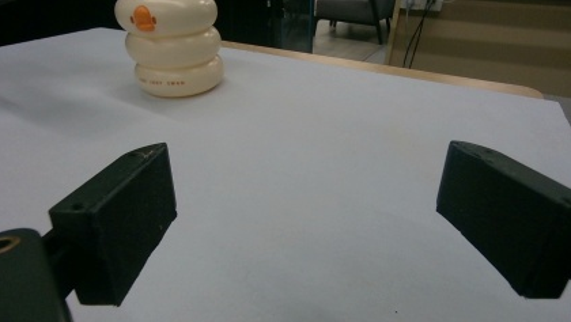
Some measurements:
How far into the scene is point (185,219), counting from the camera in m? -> 0.184 m
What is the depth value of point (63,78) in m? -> 0.389 m
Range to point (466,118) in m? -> 0.288 m
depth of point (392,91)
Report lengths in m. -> 0.346 m
